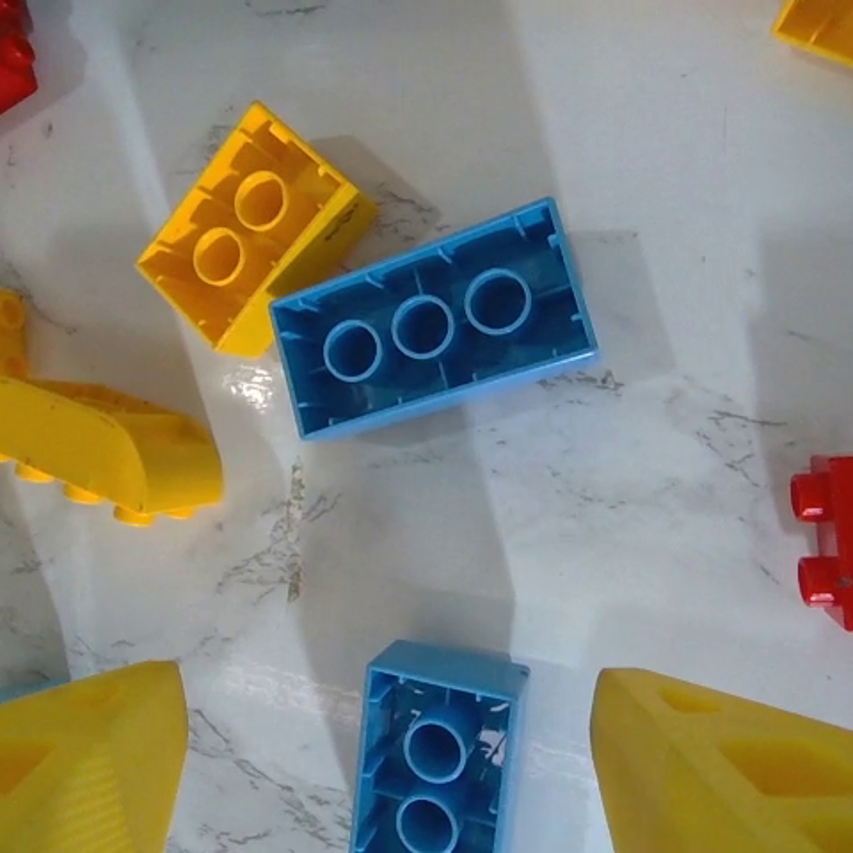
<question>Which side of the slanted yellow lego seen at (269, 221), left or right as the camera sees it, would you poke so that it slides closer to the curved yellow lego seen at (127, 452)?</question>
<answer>right</answer>
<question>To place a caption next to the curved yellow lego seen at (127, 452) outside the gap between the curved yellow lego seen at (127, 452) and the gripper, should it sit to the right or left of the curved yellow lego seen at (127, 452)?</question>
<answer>left</answer>
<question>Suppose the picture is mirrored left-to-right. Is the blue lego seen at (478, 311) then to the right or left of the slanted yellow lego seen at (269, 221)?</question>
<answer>left</answer>
